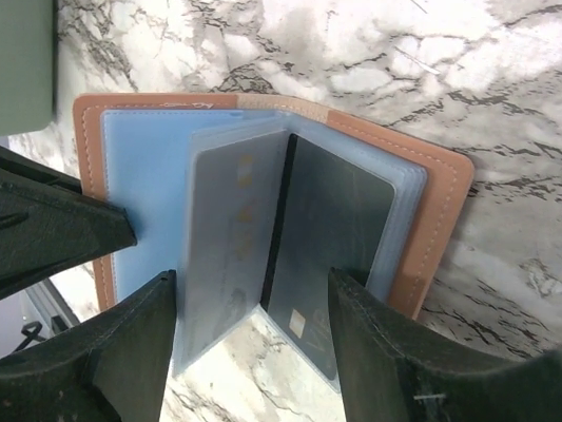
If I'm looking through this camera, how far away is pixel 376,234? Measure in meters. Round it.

Roughly 0.13 meters from the viewpoint.

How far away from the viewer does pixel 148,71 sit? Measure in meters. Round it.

It's about 0.25 meters away.

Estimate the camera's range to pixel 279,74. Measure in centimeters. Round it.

17 centimeters.

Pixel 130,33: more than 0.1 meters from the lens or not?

Yes.

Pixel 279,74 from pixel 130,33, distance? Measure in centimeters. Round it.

About 13 centimeters.

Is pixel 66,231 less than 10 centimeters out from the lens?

No.

